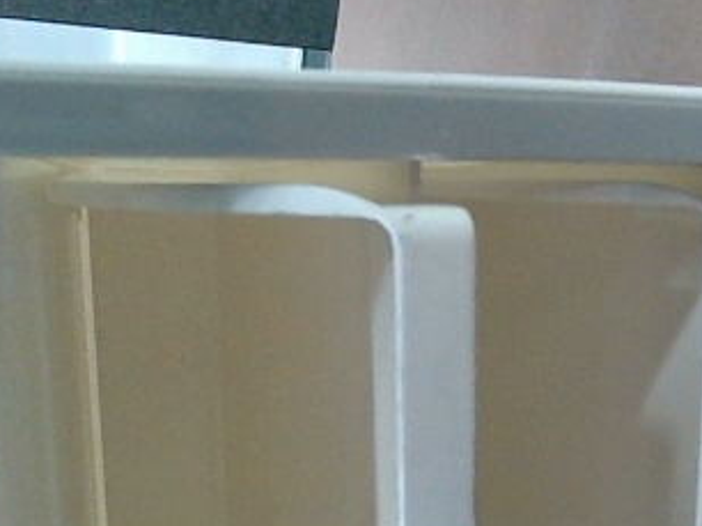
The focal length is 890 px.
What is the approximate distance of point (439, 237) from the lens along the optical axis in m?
0.13

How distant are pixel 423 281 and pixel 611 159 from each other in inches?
1.61

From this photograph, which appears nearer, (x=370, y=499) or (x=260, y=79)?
(x=260, y=79)

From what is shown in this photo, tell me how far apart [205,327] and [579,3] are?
153mm

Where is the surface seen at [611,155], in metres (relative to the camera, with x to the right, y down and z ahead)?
(0.043, -0.018, 0.144)

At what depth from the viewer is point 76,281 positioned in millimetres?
186

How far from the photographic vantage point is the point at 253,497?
23.0 centimetres

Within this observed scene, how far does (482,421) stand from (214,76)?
0.15 metres

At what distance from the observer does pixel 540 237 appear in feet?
0.76

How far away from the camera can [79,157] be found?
0.422ft

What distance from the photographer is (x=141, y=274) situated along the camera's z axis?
0.23m

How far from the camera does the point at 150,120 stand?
129 millimetres

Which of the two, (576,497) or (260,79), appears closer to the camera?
(260,79)

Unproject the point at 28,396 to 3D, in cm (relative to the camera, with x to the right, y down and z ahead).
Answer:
(-4.9, 2.1, 14.7)

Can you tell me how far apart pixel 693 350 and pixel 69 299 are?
0.392ft

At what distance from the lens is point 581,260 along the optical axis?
0.707 ft

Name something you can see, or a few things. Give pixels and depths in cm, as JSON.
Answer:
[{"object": "thin white upright handle", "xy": [432, 426], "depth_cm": 13.1}]

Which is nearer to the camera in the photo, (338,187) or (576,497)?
(338,187)
